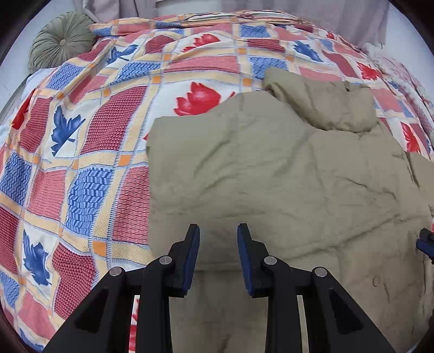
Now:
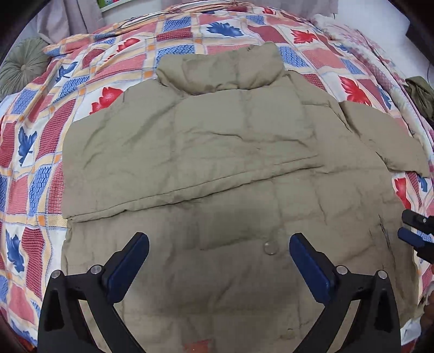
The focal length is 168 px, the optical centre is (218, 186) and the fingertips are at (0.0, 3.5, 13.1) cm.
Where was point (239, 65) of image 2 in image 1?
[350, 105]
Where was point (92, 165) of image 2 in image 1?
[219, 193]
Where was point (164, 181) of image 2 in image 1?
[322, 227]
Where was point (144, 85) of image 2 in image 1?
[260, 97]
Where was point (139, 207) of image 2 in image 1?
[299, 253]
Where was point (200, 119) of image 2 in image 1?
[337, 162]
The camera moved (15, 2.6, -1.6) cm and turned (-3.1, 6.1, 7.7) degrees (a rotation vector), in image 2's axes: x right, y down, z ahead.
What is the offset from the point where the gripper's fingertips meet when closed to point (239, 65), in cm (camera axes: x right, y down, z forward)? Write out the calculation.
Match in image 1: (350, 105)
Lens distortion: too large to triangulate
Estimated depth ~ 23.0 cm
Right of the camera ~ 3.5 cm
Down from the camera ~ -20.6 cm
Offset = (right, down, depth) - fingertips = (3.5, -20.6, 23.0) - (0.0, 3.5, 13.1) = (3.5, -24.1, 9.9) cm
Is that point where the fingertips would close? no
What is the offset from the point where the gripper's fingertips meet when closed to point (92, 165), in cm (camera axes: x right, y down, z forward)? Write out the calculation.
Match in image 1: (219, 193)
Lens distortion: too large to triangulate
Estimated depth ~ 17.1 cm
Right of the camera ~ -16.4 cm
Down from the camera ~ -2.6 cm
Offset = (right, down, depth) - fingertips = (-16.4, -2.6, 17.1) - (0.0, 3.5, 13.1) = (-16.4, -6.1, 4.0) cm
Is that point where the fingertips would close? no
